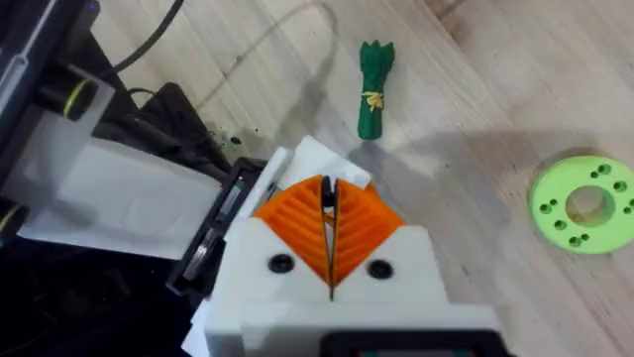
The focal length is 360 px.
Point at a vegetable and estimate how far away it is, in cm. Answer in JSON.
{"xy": [375, 90], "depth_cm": 37.1}
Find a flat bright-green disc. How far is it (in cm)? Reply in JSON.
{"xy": [583, 202], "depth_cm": 33.8}
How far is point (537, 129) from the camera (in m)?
0.346
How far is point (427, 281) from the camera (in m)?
0.129
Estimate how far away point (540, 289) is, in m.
0.358
